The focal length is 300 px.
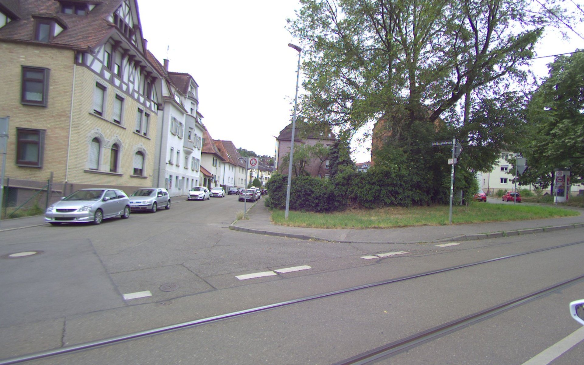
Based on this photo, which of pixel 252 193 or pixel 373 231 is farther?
pixel 252 193

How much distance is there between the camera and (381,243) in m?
8.20

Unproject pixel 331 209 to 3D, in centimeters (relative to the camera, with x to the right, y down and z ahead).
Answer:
(231, 147, 1852)

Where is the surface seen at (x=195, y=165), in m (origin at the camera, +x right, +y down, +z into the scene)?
(-13.99, -2.60, 42.25)

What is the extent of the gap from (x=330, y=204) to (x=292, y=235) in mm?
9471

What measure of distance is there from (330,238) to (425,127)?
11.3 m

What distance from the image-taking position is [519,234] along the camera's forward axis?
10052mm

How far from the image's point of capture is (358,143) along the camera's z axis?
16.2 m

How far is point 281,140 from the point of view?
63.6 meters

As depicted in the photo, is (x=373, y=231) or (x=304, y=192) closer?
(x=373, y=231)

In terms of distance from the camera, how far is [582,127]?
2838 centimetres

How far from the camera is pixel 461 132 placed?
17364 mm

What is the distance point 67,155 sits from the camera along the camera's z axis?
16214 mm

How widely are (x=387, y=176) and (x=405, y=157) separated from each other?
6.00 feet

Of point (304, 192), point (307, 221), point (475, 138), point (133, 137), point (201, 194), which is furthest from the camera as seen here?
point (201, 194)

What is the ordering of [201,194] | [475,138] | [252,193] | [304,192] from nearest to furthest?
[475,138] → [304,192] → [201,194] → [252,193]

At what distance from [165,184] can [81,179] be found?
41.9 ft

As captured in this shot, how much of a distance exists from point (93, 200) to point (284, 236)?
27.2 feet

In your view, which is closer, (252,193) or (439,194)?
(439,194)

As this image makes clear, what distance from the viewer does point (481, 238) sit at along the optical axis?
905cm

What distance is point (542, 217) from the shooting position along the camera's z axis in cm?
1470

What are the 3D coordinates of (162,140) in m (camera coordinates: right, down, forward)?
(-13.08, -4.25, 29.72)

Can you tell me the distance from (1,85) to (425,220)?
22011 mm
